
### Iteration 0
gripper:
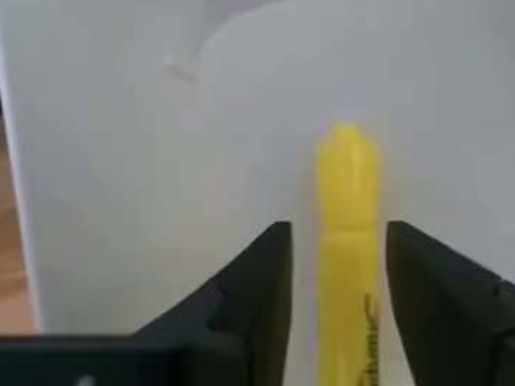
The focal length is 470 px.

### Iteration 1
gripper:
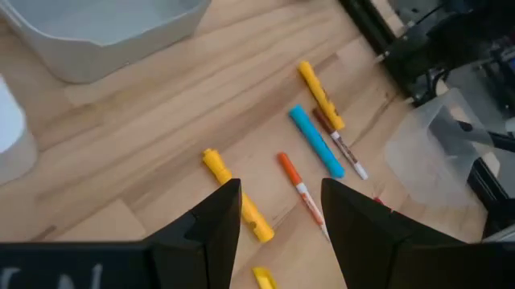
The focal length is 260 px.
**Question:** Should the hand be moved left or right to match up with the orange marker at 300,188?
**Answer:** right

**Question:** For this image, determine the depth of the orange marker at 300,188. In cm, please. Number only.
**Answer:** 33.9

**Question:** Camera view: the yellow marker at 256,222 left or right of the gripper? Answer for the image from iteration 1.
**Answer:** left

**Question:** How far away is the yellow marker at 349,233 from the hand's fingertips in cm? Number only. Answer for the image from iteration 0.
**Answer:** 0.7

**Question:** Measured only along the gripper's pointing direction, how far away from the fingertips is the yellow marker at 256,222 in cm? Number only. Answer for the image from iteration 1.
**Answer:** 14.4

